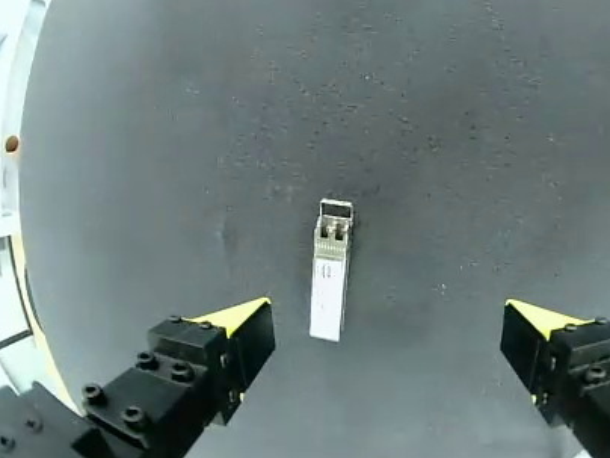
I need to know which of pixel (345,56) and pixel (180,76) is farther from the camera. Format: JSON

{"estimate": "pixel (180,76)"}

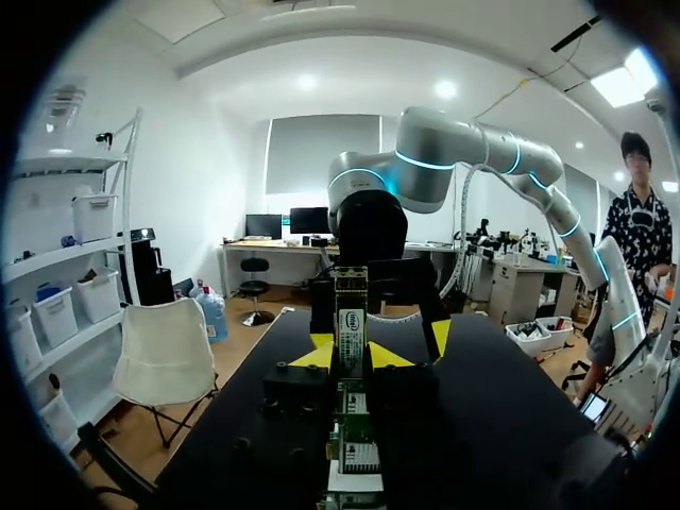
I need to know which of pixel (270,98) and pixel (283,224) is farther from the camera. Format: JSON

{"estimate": "pixel (283,224)"}

